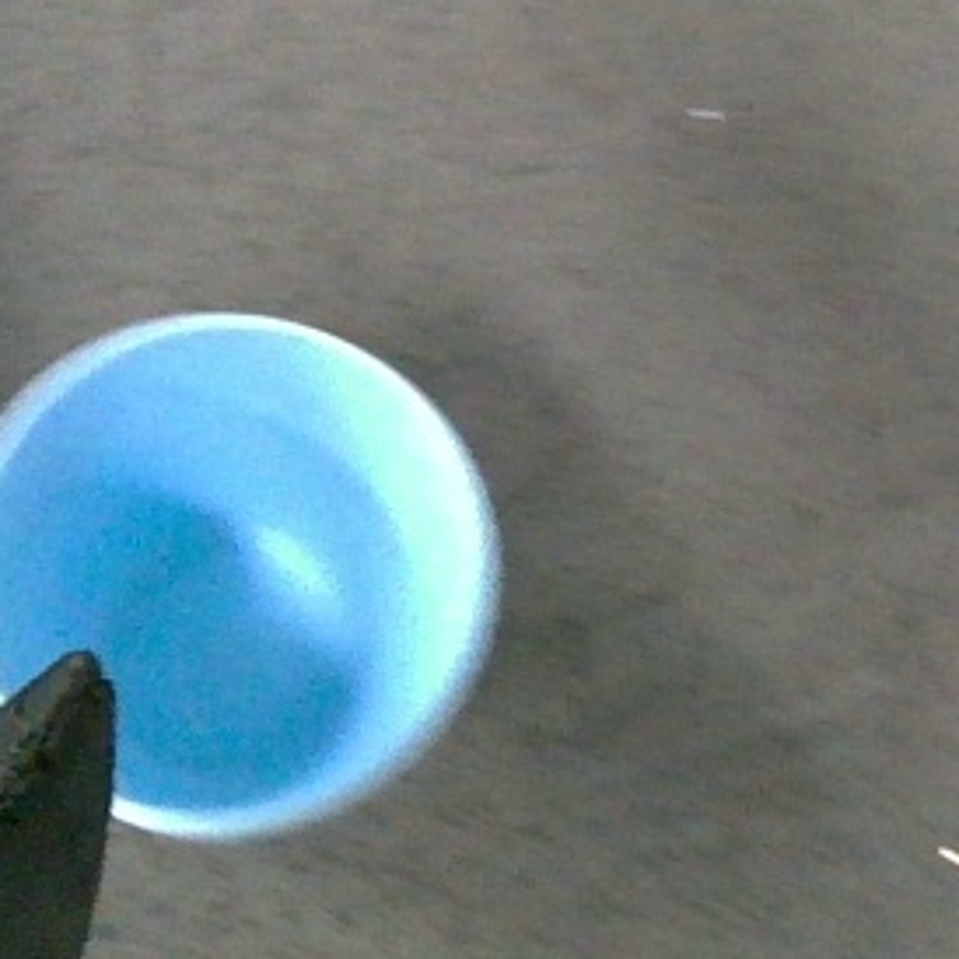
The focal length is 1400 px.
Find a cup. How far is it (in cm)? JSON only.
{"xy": [225, 505], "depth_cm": 26.8}
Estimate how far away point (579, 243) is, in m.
0.348
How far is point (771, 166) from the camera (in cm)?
37.2
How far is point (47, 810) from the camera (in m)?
0.087
